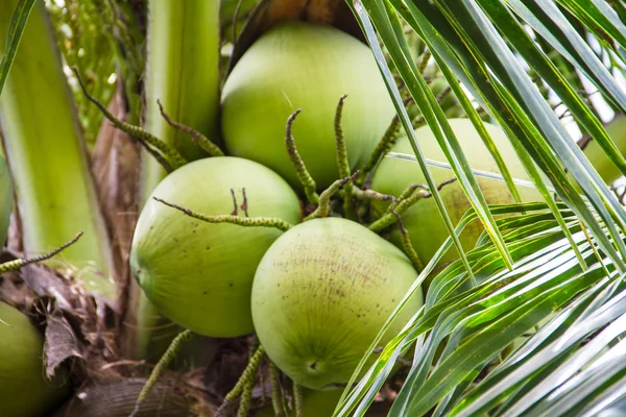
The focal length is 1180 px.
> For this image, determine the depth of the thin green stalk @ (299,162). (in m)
1.32 meters.
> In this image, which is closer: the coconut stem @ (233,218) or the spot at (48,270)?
The coconut stem @ (233,218).
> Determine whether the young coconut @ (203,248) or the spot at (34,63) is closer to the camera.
The young coconut @ (203,248).
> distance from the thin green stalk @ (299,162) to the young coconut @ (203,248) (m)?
0.15 meters.
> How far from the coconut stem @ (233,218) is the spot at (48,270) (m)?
0.36 meters.
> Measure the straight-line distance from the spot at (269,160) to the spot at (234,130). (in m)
0.07 meters.
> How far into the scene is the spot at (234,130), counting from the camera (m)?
1.48 meters.
